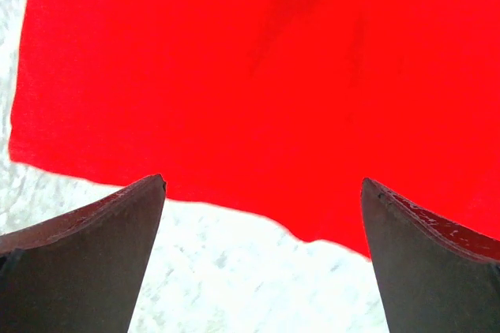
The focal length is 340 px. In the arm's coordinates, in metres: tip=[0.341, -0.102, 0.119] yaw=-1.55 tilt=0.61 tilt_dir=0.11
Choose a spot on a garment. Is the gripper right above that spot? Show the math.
Garment: pixel (270, 76)
Going straight down, the gripper lands at: (277, 127)
Gap right in the picture ≈ -0.005 m
Gap up in the picture ≈ 0.037 m
Picture right, in the arm's axes = (cos(yaw), sin(yaw)) = (cos(-1.55), sin(-1.55)) = (0.021, -1.000)
Picture up, in the arm's axes = (-sin(yaw), cos(yaw)) = (1.000, 0.021)
Move = gap right * picture right + gap up * picture up = -0.005 * (0.021, -1.000) + 0.037 * (1.000, 0.021) = (0.037, 0.006) m
New position = tip + move = (0.341, -0.102) + (0.037, 0.006) = (0.378, -0.096) m
Length of the move = sqrt(0.037^2 + 0.006^2) = 0.037 m
Lined up (within 0.02 m)? 0.037 >= 0.02, so no
